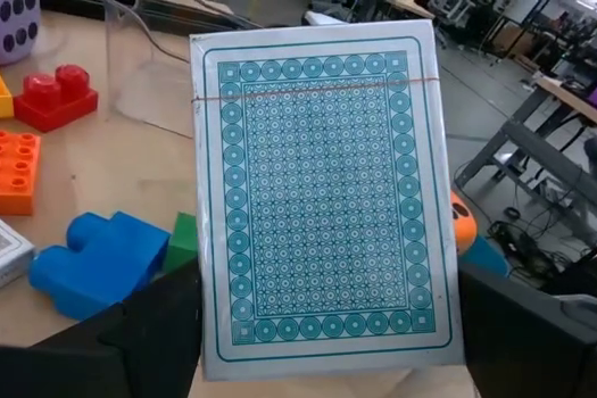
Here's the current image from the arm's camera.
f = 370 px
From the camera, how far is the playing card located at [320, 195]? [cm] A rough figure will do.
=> 10
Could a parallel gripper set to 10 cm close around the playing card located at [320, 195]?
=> Yes.
